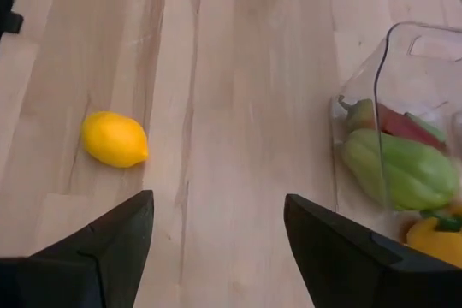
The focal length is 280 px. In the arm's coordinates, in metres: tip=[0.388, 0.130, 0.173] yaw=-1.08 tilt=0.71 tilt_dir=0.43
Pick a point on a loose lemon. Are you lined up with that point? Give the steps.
Loose lemon: pixel (115, 139)
Going straight down, the gripper lands at: (196, 236)
Gap right in the image ≈ -0.077 m
Gap up in the image ≈ 0.081 m
Image right, in the arm's axes = (cos(yaw), sin(yaw)) = (cos(-1.08), sin(-1.08)) = (0.471, -0.882)
Image up, in the arm's axes = (-sin(yaw), cos(yaw)) = (0.882, 0.471)
Move = gap right × image right + gap up × image up = -0.077 × (0.471, -0.882) + 0.081 × (0.882, 0.471) = (0.035, 0.106) m
Goal = tip + move = (0.388, 0.130) + (0.035, 0.106) = (0.423, 0.236) m
Distance to move = √(0.035² + 0.106²) = 0.112 m
Lined up (within 0.02 m)? 0.112 ≥ 0.02, so no
